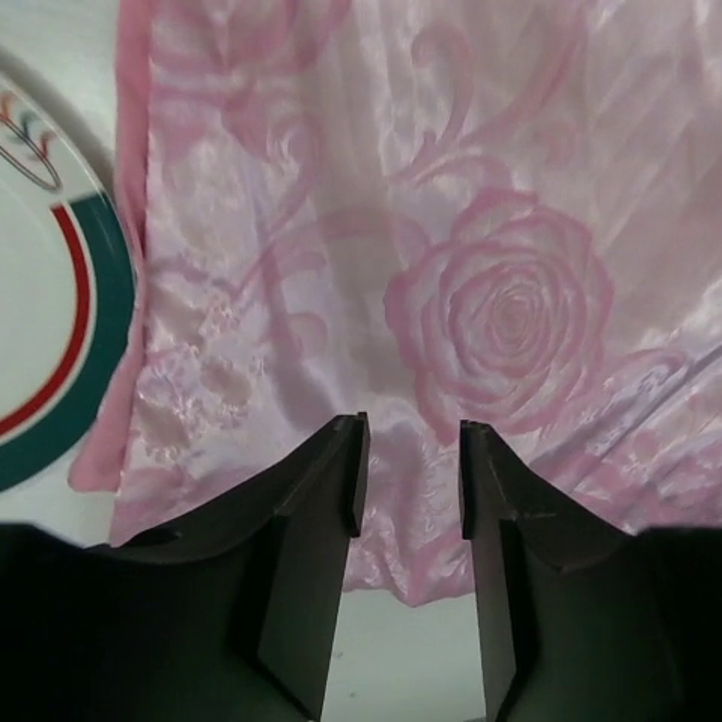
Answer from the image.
**The gripper must shift which way to line up with the plate at 12,346, left or right?**
Left.

**If the hand keeps moving straight where it points, how far until the fingertips are level with the plate at 12,346?**
8.2 centimetres.

